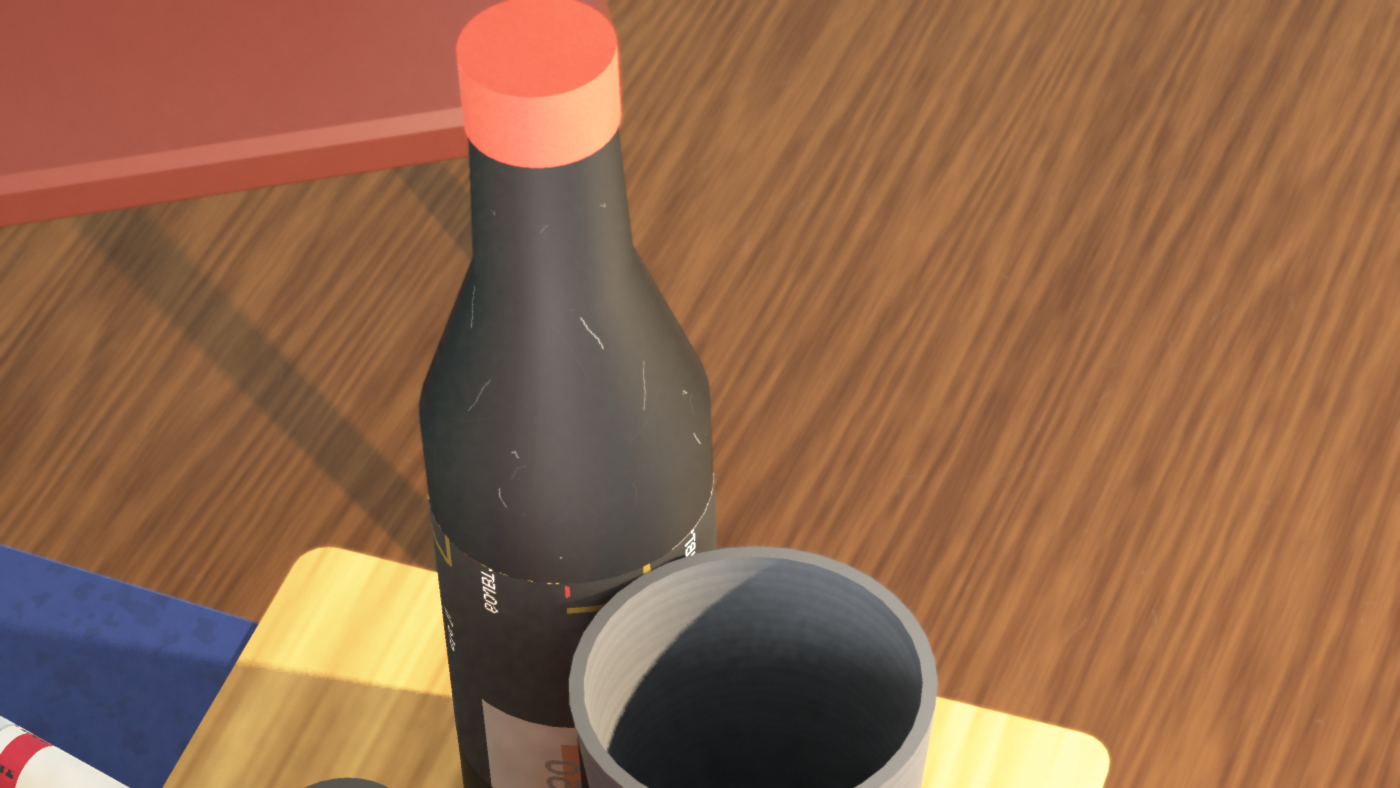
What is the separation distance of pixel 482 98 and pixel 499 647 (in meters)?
0.14

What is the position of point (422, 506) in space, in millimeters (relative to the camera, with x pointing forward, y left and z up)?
(2064, 162, -66)

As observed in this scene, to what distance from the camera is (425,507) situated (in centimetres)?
206.4

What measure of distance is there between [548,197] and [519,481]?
66 millimetres

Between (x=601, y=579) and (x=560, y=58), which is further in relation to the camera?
(x=601, y=579)

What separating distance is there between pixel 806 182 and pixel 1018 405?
24.0 centimetres

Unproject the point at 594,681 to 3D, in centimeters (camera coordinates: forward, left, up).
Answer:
(71.3, 2.1, -5.8)

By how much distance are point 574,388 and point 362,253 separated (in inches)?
60.80

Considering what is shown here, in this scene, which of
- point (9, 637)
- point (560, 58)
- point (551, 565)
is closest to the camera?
point (560, 58)

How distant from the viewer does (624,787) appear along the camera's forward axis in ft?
2.24

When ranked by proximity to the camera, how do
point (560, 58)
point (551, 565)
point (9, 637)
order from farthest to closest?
point (9, 637), point (551, 565), point (560, 58)

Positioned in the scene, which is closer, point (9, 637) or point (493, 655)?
point (493, 655)

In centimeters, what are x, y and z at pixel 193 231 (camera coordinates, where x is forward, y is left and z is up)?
(224.3, 32.2, 10.3)

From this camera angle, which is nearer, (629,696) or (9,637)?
(629,696)

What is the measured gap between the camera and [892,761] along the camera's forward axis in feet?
2.25

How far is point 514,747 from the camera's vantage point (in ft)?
2.50

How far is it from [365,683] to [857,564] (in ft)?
3.87

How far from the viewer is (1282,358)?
6.993 feet

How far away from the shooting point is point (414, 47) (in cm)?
163.7

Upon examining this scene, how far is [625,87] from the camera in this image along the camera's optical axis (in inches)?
91.82

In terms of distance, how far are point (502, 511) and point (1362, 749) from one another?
4.201ft

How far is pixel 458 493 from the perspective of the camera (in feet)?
2.34

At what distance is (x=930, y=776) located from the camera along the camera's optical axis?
0.83 m
